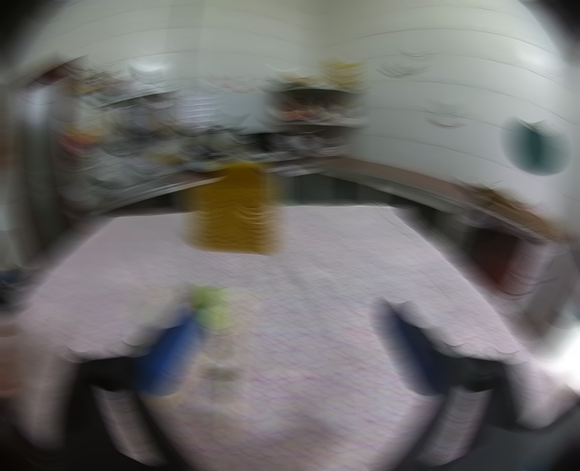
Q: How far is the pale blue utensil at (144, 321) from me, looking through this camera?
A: around 257 mm
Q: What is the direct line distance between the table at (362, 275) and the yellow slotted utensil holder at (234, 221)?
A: around 254 mm
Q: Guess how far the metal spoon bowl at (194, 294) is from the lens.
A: around 302 mm
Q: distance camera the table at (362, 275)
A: around 364 mm
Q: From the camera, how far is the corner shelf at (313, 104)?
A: around 1787 mm
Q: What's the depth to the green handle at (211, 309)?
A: around 276 mm
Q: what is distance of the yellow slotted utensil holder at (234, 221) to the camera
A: around 414 mm
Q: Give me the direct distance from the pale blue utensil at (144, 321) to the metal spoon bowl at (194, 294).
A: around 92 mm
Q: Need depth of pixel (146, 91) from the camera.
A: around 1013 mm
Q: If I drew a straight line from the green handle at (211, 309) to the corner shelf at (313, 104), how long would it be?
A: around 2040 mm
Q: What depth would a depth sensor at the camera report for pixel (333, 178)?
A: around 1467 mm
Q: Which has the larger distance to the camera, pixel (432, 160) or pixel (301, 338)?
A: pixel (432, 160)
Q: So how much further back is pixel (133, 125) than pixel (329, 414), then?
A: around 925 mm
